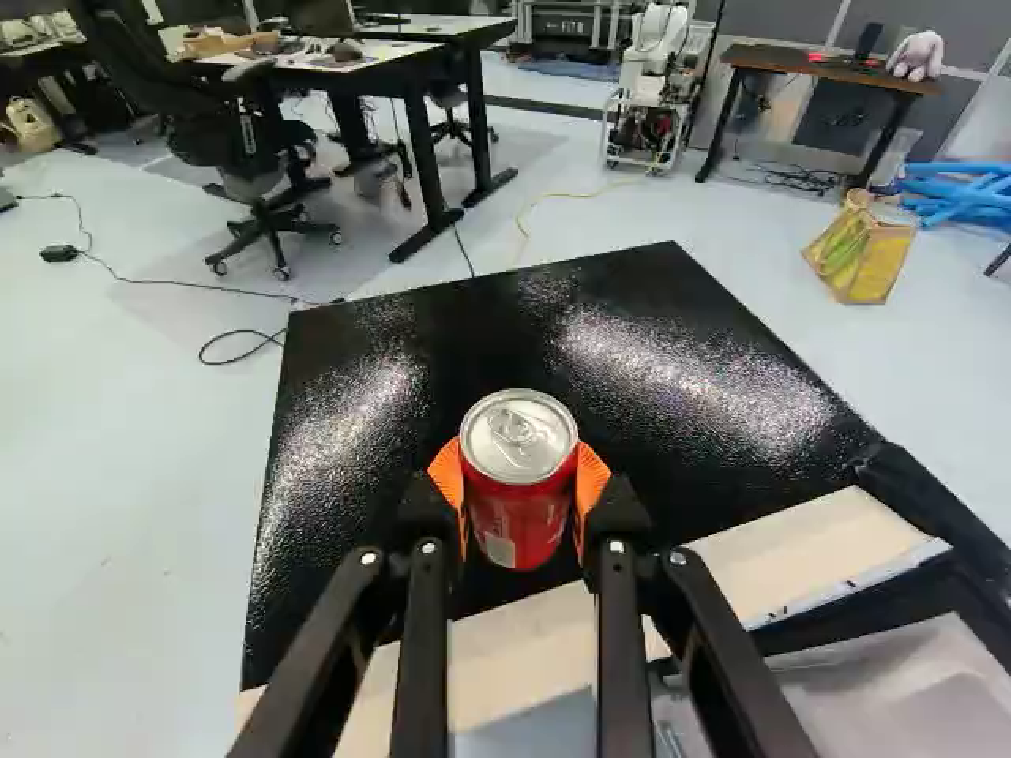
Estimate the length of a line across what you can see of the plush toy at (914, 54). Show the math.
Physical size ≈ 22.8 cm
Edges: (914, 33), (914, 81)
Apparent size = 81 - 33 = 48 px
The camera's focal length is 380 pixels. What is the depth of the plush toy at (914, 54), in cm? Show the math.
Depth = focal length * physical size / apparent size = 380 * 22.8 / 48 = 180.5 cm
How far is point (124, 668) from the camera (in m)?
0.838
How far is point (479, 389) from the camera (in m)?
0.334
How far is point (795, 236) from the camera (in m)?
2.064
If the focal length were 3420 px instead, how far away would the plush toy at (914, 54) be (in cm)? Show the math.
Depth = focal length * physical size / apparent size = 3420 * 22.8 / 48 = 1624.5 cm
